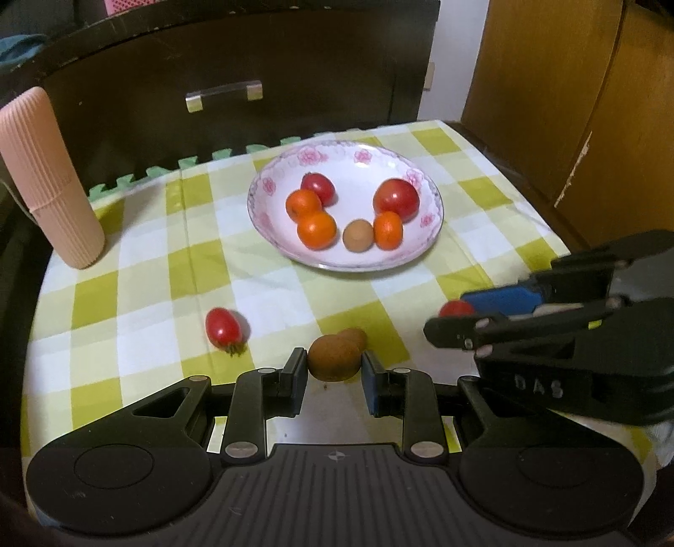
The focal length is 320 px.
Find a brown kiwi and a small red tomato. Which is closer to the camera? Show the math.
Brown kiwi: pixel (333, 356), depth ~ 14.5 cm
Small red tomato: pixel (396, 196), depth ~ 27.3 cm
Comparison: 14.5 < 27.3
Closer to the camera: brown kiwi
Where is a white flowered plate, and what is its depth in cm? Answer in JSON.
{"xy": [357, 168], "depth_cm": 33.8}
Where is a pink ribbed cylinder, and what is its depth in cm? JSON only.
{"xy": [68, 236], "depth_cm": 21.4}
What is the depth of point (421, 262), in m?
0.28
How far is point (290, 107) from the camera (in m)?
0.36
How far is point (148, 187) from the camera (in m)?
0.32
